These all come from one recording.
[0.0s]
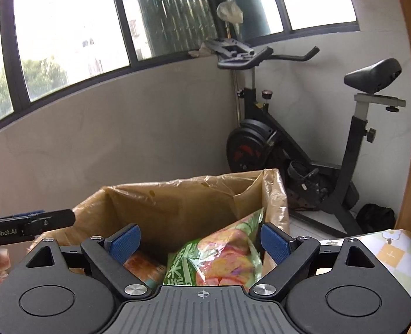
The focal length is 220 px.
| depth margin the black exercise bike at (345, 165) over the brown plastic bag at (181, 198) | 0.459 m |
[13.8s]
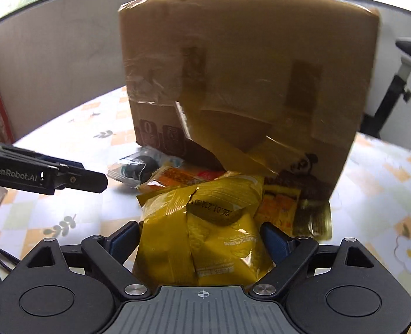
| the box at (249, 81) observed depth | 0.191 m |
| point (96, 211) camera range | 0.231 m |
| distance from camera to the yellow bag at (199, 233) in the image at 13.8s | 0.108 m |
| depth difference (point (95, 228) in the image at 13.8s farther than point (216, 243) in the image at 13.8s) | 0.103 m |
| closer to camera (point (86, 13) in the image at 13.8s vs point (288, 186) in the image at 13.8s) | point (288, 186) in the image at 13.8s |
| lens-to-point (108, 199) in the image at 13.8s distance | 0.248 m |
